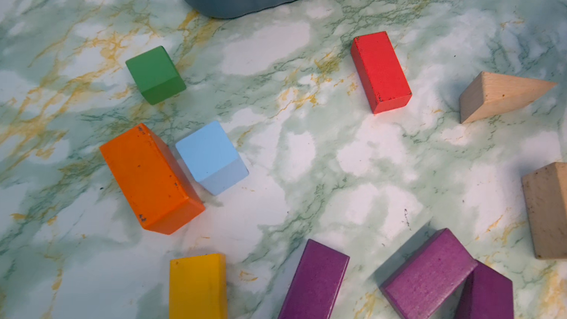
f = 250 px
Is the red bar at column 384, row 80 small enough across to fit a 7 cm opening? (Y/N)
Y

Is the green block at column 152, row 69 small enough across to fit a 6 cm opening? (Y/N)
Y

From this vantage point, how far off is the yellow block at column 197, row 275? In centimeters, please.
From the lens, the yellow block at column 197, row 275 is about 15.3 cm away.

